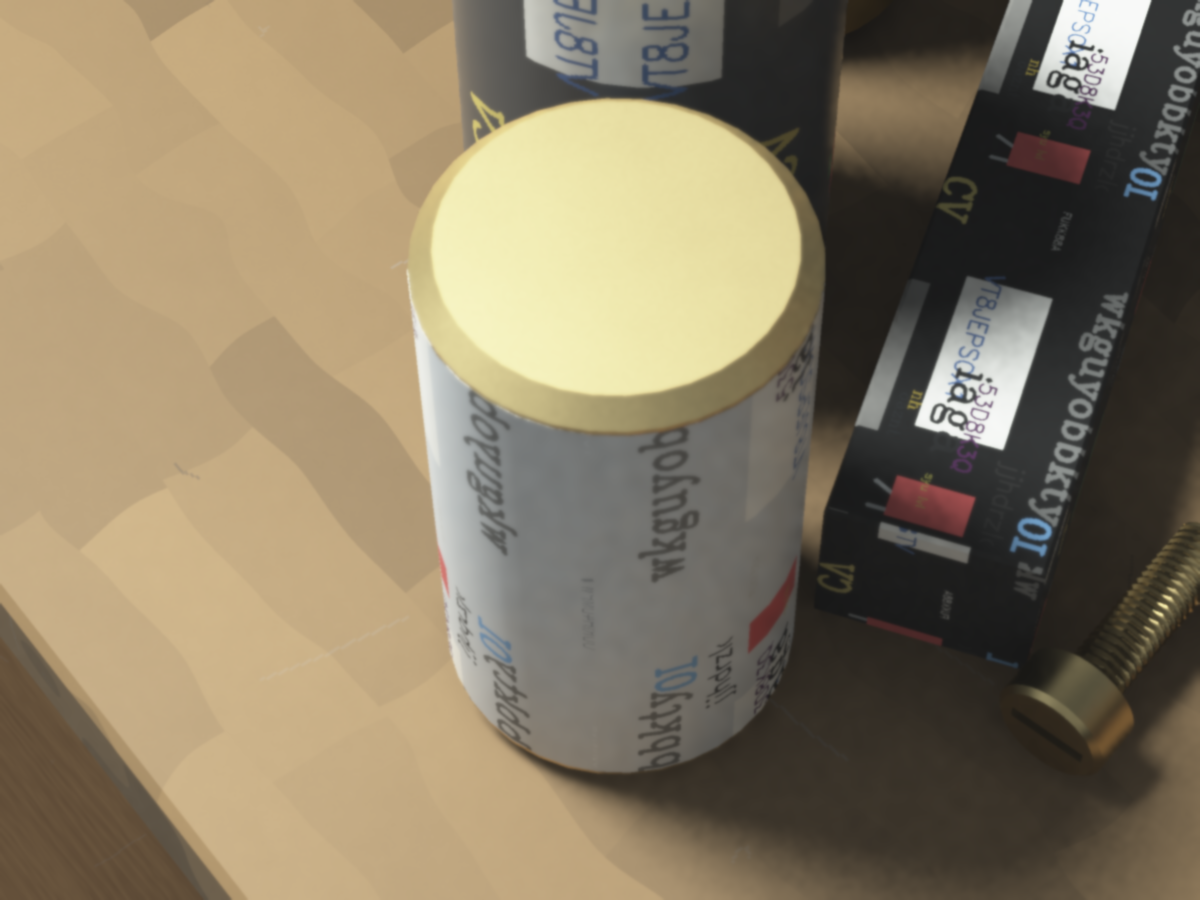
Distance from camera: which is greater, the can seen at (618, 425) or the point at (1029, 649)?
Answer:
The point at (1029, 649)
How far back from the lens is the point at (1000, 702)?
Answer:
530 millimetres
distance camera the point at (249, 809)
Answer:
532 millimetres
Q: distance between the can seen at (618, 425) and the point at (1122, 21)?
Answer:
203 millimetres
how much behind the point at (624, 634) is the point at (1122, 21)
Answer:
101 millimetres
